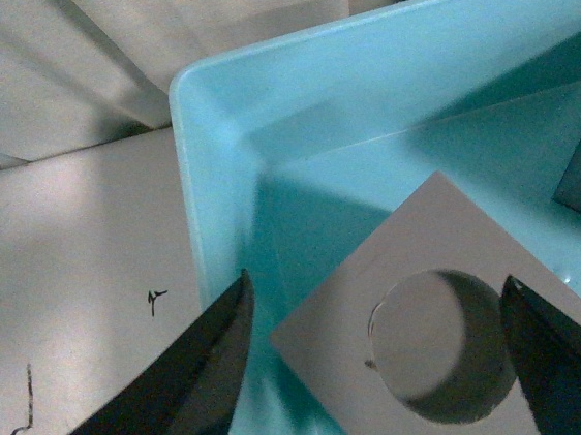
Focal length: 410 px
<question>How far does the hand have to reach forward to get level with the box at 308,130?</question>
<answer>0.14 metres</answer>
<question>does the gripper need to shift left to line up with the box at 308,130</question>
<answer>yep</answer>
